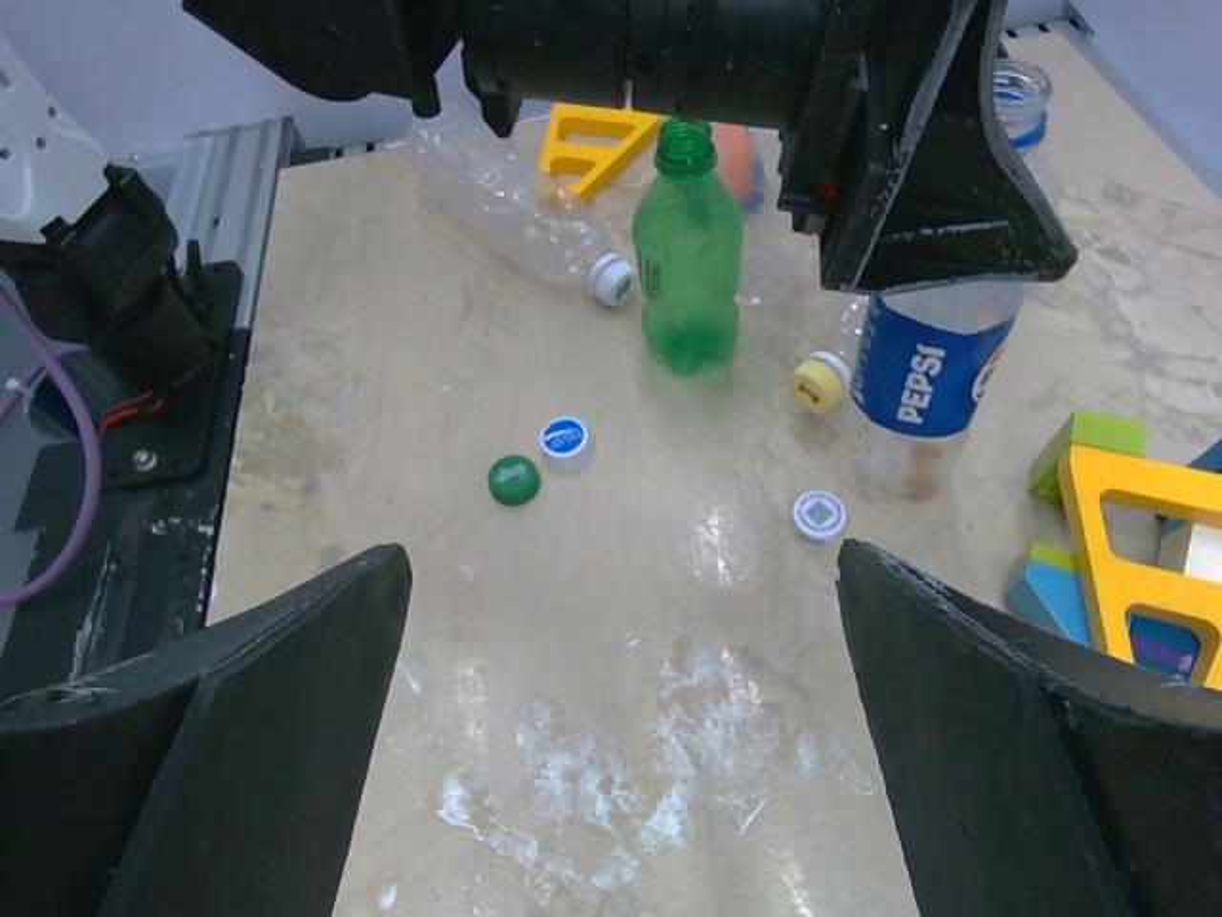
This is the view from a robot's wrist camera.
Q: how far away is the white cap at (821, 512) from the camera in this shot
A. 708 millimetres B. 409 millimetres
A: B
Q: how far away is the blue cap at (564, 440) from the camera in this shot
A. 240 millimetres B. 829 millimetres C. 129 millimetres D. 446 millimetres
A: D
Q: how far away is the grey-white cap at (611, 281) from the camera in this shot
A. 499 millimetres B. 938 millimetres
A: A
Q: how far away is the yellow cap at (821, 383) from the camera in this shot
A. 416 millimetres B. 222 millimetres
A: A
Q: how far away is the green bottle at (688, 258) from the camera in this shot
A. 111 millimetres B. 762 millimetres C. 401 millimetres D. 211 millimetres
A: C
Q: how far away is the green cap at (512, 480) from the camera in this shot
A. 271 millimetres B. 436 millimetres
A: B
